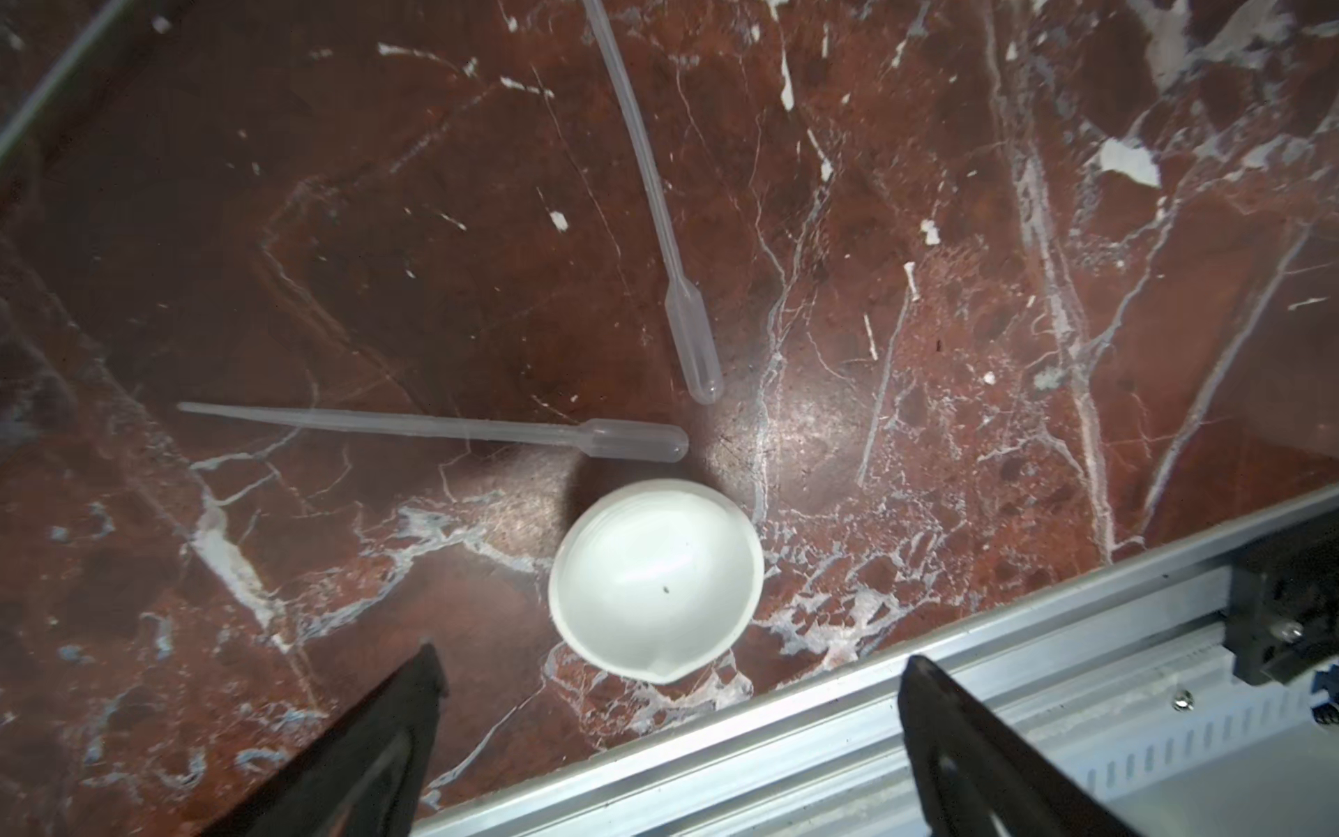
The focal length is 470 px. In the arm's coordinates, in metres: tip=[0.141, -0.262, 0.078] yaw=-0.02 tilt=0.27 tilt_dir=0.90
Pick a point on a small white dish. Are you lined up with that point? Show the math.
Small white dish: pixel (655, 579)
Going straight down, the gripper lands at: (631, 540)
Error right in the picture ≈ 0.009 m
Error up in the picture ≈ -0.019 m
Picture right, in the arm's axes = (cos(yaw), sin(yaw)) = (cos(-0.02), sin(-0.02)) = (1.000, -0.020)
Picture up, in the arm's axes = (-sin(yaw), cos(yaw)) = (0.020, 1.000)
Move = error right × picture right + error up × picture up = 0.009 × (1.000, -0.020) + (-0.019) × (0.020, 1.000) = (0.009, -0.019) m
New position = tip + move = (0.141, -0.262) + (0.009, -0.019) = (0.150, -0.281) m
Distance to move = √(0.009² + (-0.019)²) = 0.021 m
Lined up (within 0.02 m)? 0.021 ≥ 0.02, so no
